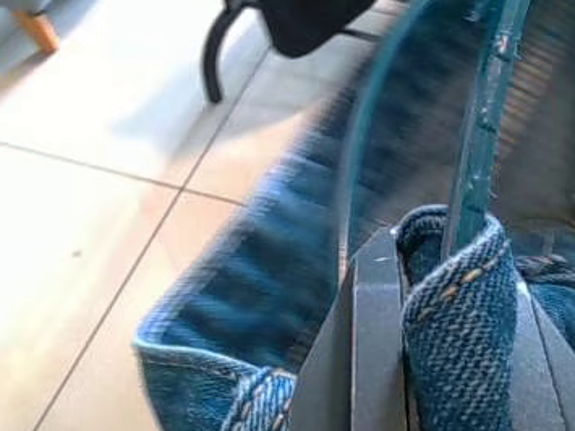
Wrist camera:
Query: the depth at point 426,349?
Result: 6.8 centimetres
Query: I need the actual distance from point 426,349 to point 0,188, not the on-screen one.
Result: 117.2 centimetres
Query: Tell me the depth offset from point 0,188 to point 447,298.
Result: -106.8 centimetres
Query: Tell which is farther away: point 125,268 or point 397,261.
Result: point 125,268
